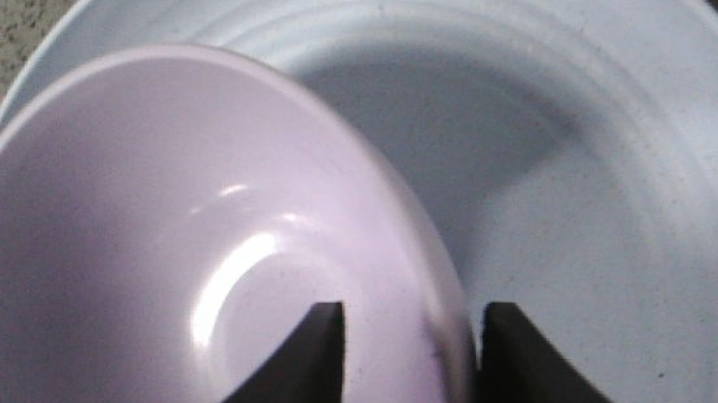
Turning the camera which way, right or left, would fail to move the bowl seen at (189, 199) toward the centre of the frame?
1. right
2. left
1
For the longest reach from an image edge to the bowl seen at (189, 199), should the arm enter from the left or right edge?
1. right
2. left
1
